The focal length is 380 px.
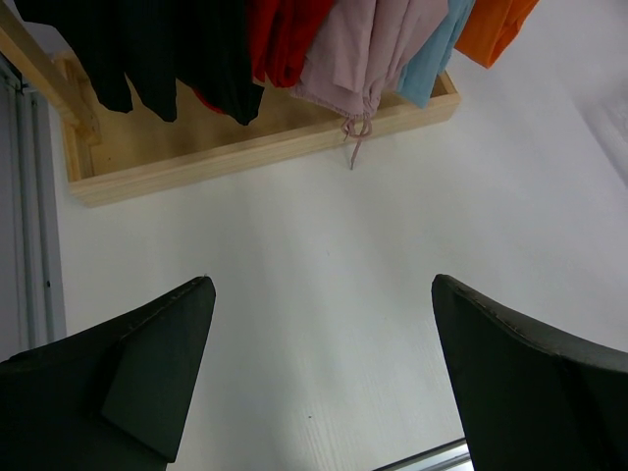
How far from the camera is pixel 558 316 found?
20.82 inches

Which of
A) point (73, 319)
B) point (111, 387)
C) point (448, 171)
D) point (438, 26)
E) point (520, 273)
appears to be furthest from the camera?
point (448, 171)

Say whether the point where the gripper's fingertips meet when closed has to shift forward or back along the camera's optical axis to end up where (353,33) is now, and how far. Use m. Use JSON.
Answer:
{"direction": "forward", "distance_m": 0.166}

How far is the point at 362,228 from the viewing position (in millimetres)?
552

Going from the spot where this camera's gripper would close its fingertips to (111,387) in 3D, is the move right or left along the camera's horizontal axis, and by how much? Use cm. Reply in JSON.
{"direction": "left", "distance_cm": 4.5}

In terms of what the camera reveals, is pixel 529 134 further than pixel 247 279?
Yes

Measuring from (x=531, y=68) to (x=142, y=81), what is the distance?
0.66 metres

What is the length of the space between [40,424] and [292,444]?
450 millimetres

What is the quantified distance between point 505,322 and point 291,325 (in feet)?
1.39

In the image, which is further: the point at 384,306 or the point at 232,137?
the point at 232,137

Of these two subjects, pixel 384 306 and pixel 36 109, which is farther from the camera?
pixel 36 109

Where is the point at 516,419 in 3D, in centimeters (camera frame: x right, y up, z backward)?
(4.4, -4.1, -8.5)

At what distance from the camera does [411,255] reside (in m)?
0.54

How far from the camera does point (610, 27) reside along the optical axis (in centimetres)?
72.5

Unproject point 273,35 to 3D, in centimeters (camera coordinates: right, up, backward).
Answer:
(-4.0, 17.7, -33.6)

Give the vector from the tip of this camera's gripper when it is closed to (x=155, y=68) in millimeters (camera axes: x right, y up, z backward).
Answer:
(-127, 148, -143)

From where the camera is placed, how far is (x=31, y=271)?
1.659 feet

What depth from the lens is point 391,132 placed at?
0.61m

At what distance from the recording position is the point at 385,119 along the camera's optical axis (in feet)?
1.87

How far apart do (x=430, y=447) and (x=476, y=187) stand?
1.217 feet

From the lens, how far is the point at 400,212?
0.56 meters

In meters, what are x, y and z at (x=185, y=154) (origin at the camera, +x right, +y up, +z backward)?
(-0.196, 0.120, -0.562)

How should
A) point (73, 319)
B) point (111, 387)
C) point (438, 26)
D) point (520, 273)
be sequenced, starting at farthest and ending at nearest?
point (520, 273)
point (73, 319)
point (438, 26)
point (111, 387)

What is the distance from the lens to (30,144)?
565 mm

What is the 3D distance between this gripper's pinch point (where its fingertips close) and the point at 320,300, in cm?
37.1

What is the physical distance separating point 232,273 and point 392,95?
38.5 cm
